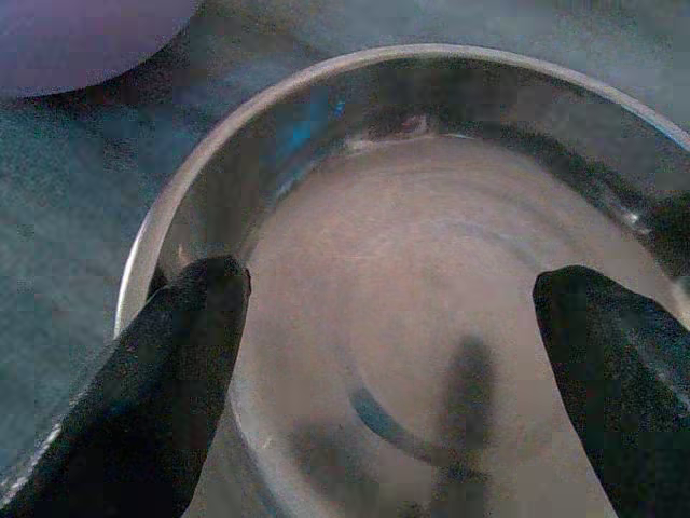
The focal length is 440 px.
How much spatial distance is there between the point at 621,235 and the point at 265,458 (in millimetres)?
132

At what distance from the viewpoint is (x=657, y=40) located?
7.60 inches

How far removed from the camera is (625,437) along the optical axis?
6.7cm

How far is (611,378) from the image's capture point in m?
0.070

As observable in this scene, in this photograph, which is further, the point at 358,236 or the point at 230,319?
the point at 358,236

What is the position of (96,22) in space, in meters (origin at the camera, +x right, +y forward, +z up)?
(-0.073, 0.129, 0.068)

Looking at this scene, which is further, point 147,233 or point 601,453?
point 147,233

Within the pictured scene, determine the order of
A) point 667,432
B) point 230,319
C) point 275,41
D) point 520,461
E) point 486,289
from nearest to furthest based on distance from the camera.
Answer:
point 667,432 < point 230,319 < point 520,461 < point 486,289 < point 275,41

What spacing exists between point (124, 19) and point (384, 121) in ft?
0.281

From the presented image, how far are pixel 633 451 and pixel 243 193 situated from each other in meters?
0.106

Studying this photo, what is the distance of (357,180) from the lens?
0.146 meters

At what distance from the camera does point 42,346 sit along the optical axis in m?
0.112

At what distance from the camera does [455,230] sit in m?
0.144

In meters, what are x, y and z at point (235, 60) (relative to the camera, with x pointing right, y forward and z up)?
(-0.040, 0.161, 0.070)

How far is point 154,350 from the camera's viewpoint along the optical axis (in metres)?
0.063

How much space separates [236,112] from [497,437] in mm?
111

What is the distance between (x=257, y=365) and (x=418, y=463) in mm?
48

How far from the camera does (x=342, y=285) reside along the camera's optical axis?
0.131 metres

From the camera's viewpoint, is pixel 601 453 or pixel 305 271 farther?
pixel 305 271

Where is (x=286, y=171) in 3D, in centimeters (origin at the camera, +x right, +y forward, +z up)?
(-1.8, 13.7, 2.5)

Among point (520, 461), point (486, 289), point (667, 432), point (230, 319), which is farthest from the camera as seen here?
point (486, 289)

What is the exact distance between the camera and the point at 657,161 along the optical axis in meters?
0.135

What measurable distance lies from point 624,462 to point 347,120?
112mm
